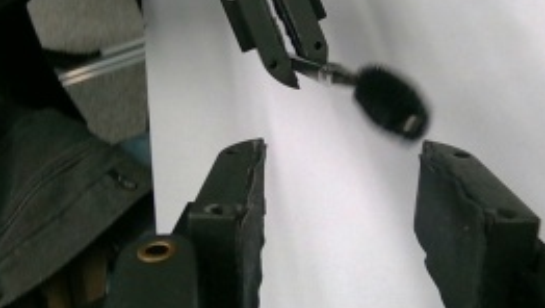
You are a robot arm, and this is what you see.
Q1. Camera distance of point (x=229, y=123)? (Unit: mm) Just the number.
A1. 265

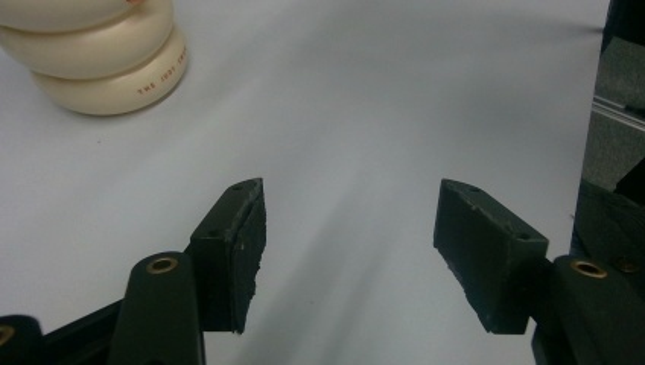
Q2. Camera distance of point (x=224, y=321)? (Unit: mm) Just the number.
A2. 72

